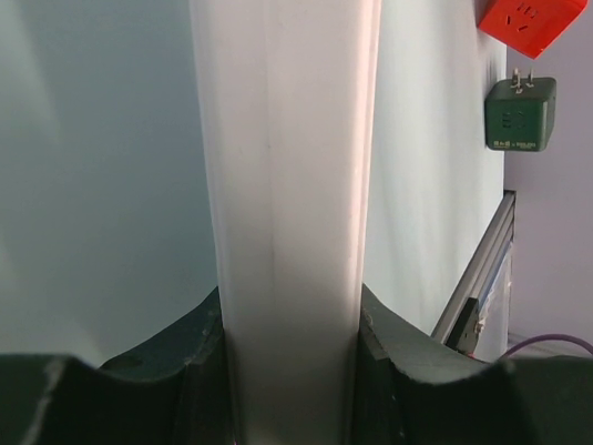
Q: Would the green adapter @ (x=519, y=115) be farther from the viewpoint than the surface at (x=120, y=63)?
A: Yep
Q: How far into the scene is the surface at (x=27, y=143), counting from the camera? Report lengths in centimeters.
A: 10.5 cm
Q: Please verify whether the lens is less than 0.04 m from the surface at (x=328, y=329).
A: Nope
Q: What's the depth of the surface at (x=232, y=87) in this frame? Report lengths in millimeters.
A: 74 mm
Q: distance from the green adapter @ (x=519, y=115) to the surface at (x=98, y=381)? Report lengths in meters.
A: 0.463 m
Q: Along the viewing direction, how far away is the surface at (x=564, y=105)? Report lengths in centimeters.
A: 52.8 cm
